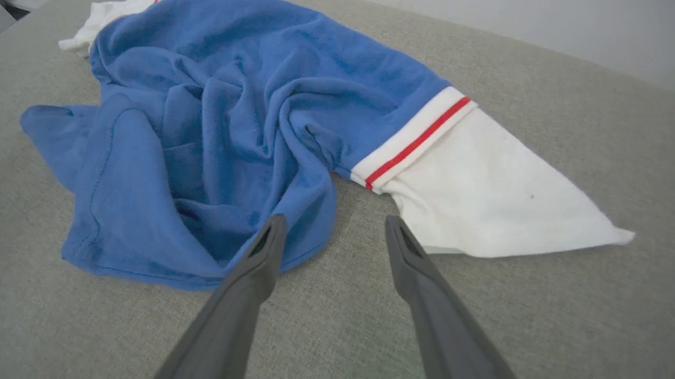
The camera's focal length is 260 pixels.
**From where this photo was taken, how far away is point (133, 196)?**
13.9 centimeters

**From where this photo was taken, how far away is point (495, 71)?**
20.7 centimeters

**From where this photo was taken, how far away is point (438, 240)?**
14.7 centimeters

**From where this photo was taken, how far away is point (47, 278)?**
16.6 centimeters

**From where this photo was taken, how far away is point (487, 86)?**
19.9 centimeters

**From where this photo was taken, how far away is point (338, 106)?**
17.5 centimeters

